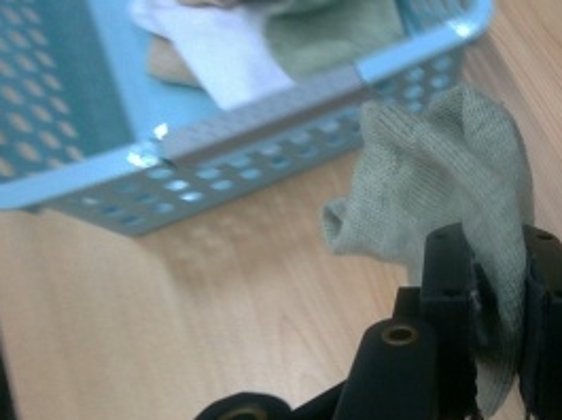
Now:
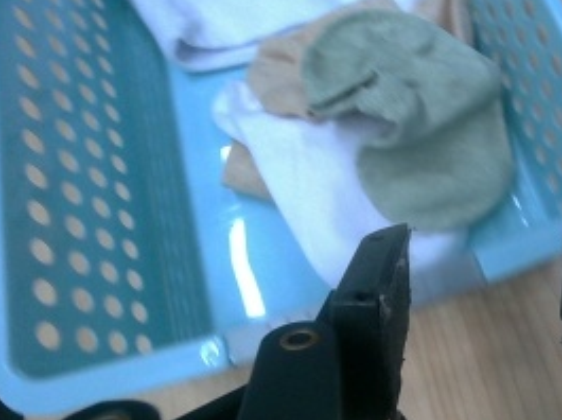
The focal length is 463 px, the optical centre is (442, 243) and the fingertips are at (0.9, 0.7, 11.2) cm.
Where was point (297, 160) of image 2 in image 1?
[212, 39]
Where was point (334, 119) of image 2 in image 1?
[242, 4]
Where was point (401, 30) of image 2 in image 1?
out of view
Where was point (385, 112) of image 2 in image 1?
out of view
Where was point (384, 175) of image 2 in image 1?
[290, 45]
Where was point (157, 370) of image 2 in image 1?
[92, 172]
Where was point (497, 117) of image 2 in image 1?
out of view
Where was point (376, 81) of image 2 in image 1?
out of view
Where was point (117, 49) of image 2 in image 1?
out of view
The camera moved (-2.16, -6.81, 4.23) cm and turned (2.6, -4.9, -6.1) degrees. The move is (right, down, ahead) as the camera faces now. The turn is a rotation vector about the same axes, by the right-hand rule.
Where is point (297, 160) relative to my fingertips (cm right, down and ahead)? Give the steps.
Same point in image 1: (212, 39)
Lens distortion: small
With the camera's turn undone = (212, 39) rotated by (-2.6, 4.9, 6.1) degrees = (284, 50)
Shift in y = 50 - 160 = -110 px
Pixels from centre = 50 - 243 = -193 px
Depth = (focal length × move down - pixels from centre × move ahead) / shift = (463 × (-6.81) - (-193) × 4.23) / (-110) = (-3153.03 - (-816.39)) / (-110) = -2336.64 / (-110) = 21.2 cm
Right of the camera = (x - centre x) × depth / focal length = (297 - 442) × 21.2 / 463 = -6.6 cm
Down from the camera = (y - centre y) × depth / focal length = (160 - 243) × 21.2 / 463 = -3.8 cm
Offset = (right, down, depth) - fingertips = (-6.6, -3.8, 21.2) - (0.9, 0.7, 11.2) = (-7.5, -4.5, 10.0) cm
Would the fingertips close on that exact spot? no
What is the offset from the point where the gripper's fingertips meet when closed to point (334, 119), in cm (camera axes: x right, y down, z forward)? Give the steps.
Same point in image 1: (242, 4)
Lens distortion: small
With the camera's turn undone = (242, 4) rotated by (-2.6, 4.9, 6.1) degrees = (315, 20)
Shift in y = 20 - 119 = -99 px
Pixels from centre = 20 - 243 = -223 px
Depth = (focal length × move down - pixels from centre × move ahead) / shift = (463 × (-6.81) - (-223) × 4.23) / (-99) = (-3153.03 - (-943.29)) / (-99) = -2209.74 / (-99) = 22.3 cm
Right of the camera = (x - centre x) × depth / focal length = (334 - 442) × 22.3 / 463 = -5.2 cm
Down from the camera = (y - centre y) × depth / focal length = (119 - 243) × 22.3 / 463 = -6.0 cm
Offset = (right, down, depth) - fingertips = (-5.2, -6.0, 22.3) - (0.9, 0.7, 11.2) = (-6.1, -6.7, 11.1) cm
Would the fingertips close on that exact spot? no
